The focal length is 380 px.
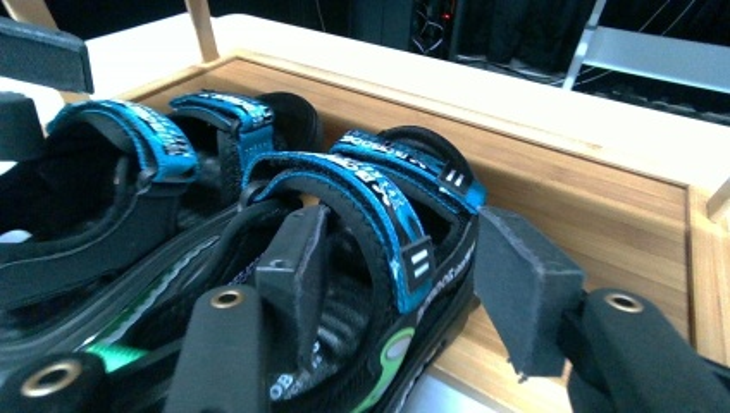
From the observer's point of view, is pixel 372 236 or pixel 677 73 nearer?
pixel 372 236

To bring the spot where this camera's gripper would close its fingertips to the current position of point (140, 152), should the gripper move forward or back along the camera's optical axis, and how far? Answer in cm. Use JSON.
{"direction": "forward", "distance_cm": 2.8}

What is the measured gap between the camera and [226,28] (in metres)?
0.514

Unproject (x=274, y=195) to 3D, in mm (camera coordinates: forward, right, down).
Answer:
(110, -26, -3)

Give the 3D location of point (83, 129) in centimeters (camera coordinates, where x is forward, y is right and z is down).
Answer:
(15.6, -11.8, -3.2)

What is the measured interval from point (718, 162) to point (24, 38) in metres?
0.439

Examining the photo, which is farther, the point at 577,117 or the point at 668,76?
the point at 668,76

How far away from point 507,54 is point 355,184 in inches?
89.95

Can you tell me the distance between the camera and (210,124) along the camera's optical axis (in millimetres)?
182

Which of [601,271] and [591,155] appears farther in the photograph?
[591,155]

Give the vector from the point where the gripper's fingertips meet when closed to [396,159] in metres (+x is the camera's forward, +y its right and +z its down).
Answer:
(0.040, 0.004, -0.026)

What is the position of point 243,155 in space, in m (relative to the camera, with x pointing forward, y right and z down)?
(0.177, -0.057, -0.024)

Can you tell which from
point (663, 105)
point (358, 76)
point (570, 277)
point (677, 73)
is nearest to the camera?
point (570, 277)

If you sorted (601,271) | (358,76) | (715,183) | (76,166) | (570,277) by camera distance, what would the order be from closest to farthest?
(570,277)
(76,166)
(601,271)
(715,183)
(358,76)

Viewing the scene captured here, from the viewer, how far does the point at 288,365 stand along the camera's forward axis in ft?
0.215

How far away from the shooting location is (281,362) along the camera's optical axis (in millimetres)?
66

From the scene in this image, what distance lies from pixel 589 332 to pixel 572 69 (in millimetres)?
1895

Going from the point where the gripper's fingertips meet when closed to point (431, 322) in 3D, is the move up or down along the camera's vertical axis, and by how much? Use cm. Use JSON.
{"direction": "down", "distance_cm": 3.5}

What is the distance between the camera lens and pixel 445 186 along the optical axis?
150 mm

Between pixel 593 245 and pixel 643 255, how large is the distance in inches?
1.03

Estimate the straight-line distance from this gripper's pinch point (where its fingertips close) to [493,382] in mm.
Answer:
89

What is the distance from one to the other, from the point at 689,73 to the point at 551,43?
0.630m

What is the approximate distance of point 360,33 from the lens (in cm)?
162.8

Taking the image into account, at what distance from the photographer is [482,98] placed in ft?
1.209

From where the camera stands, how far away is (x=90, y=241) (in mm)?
139

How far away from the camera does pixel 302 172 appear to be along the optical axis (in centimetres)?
9.8
